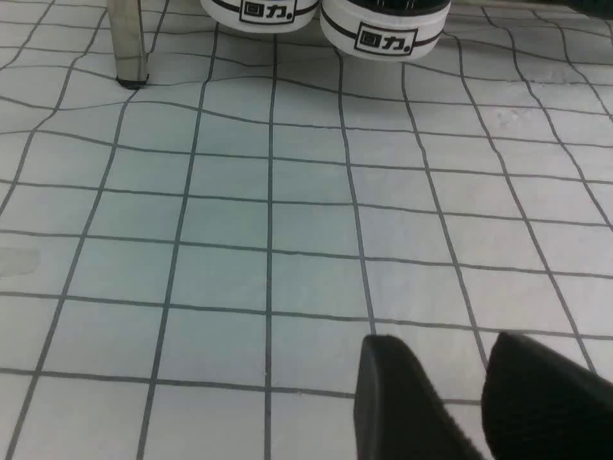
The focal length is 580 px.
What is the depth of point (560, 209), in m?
0.335
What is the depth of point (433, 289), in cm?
28.6
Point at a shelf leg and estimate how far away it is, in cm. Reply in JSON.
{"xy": [128, 44], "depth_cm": 38.9}
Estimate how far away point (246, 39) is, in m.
0.464
